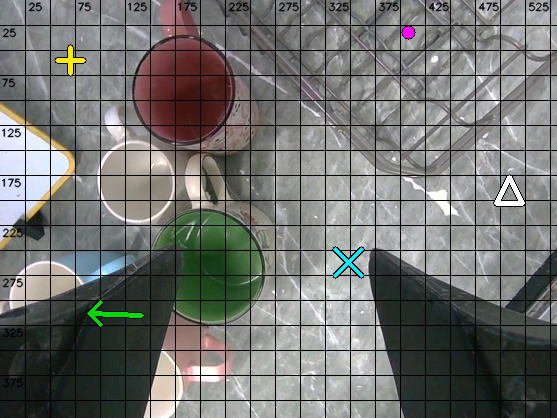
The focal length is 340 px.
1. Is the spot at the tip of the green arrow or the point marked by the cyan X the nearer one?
the spot at the tip of the green arrow
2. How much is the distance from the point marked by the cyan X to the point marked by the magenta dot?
25.5 cm
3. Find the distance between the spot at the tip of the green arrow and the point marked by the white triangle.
40.7 cm
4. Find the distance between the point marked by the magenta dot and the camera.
35.8 cm
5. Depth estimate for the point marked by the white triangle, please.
35.9 cm
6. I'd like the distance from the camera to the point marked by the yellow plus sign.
40.3 cm
